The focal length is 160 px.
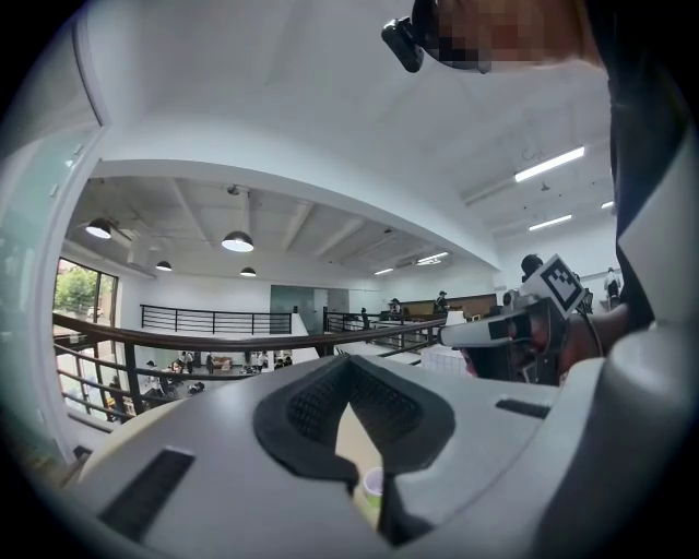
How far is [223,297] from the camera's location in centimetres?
527.0

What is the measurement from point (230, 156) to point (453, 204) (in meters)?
3.58

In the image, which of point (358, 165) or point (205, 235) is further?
point (205, 235)

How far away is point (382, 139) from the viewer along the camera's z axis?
6.240 feet

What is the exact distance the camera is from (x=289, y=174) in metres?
1.12

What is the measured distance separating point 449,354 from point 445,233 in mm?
1836

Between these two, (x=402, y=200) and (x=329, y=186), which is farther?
(x=402, y=200)

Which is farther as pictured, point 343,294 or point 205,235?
point 343,294

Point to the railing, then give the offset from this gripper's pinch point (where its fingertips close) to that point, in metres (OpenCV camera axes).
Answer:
[220,344], offset (-0.759, 0.345, 0.667)

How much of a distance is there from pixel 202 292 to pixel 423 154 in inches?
300.30

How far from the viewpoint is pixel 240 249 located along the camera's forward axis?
2422 millimetres

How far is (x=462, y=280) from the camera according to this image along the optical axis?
564.6cm

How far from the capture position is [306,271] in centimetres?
698.5

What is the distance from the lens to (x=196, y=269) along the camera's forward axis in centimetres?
464.0

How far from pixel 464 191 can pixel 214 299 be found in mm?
8357

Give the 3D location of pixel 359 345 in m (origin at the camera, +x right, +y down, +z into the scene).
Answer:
(0.350, 2.142, 4.847)

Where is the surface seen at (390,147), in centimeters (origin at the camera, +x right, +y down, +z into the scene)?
(59.7, -183.9, 195.5)

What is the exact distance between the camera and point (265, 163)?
103.3 cm
